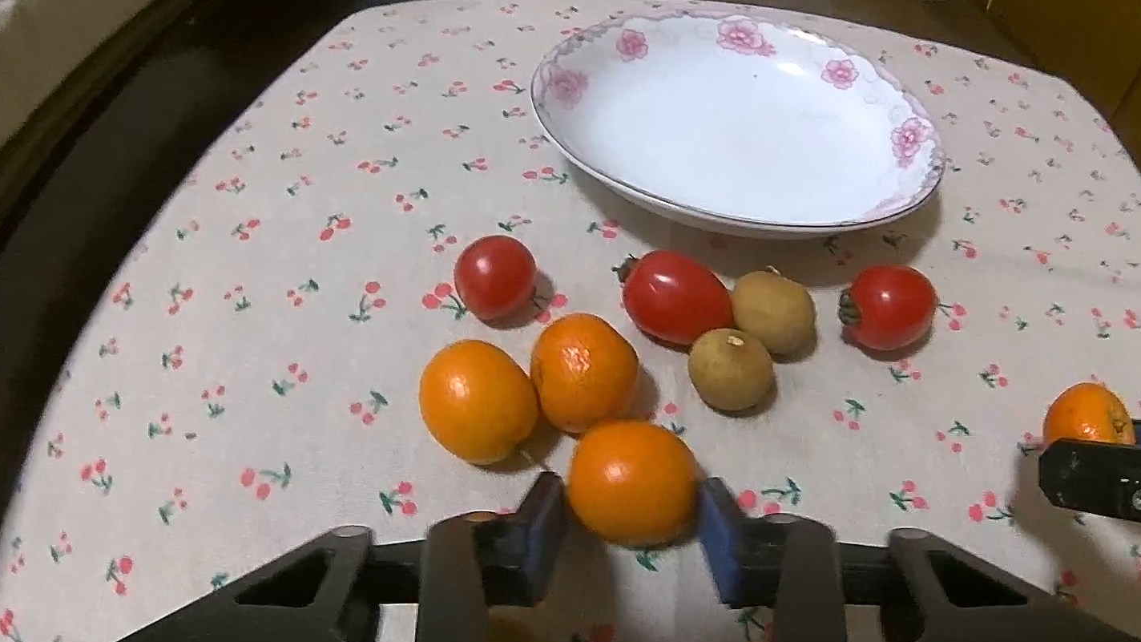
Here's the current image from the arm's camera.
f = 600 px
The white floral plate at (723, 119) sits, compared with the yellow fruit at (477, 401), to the right in the photo.
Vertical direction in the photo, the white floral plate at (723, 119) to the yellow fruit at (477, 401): down.
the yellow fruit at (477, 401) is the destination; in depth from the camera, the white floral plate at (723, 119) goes closer
